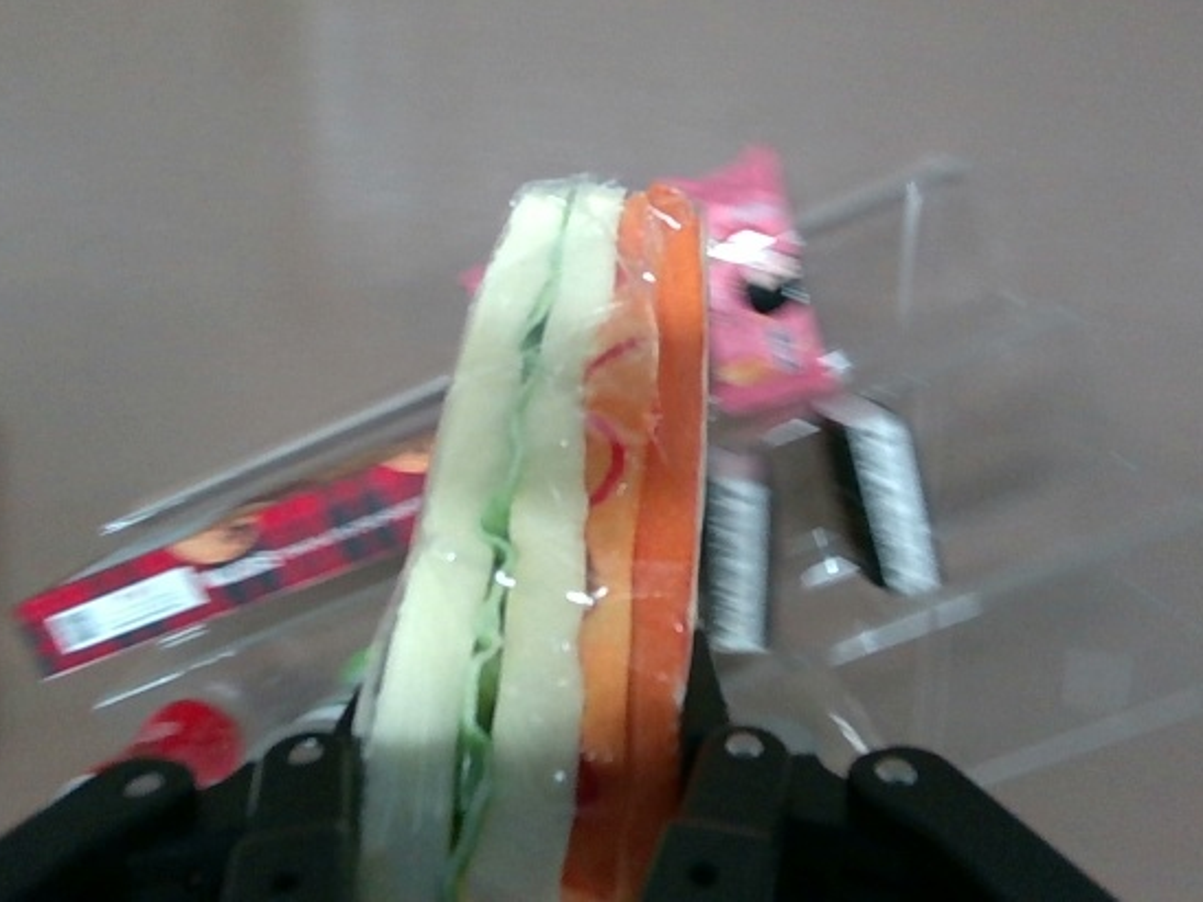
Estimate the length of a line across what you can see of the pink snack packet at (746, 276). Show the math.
Real span ≈ 12.4 cm
Endpoints: (720, 169), (778, 408)
Span in pixels = √((778 − 720)² + (408 − 169)²) = 246 px
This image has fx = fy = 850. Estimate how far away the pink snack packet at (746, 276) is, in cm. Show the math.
Distance from the camera = focal length × real span ÷ span in pixels = 850 × 12.4 ÷ 246 = 42.8 cm
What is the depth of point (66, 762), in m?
0.532
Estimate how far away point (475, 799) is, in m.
0.114
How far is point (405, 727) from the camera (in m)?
0.118
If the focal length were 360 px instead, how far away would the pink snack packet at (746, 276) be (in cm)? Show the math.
Distance from the camera = focal length × real span ÷ span in pixels = 360 × 12.4 ÷ 246 = 18.1 cm
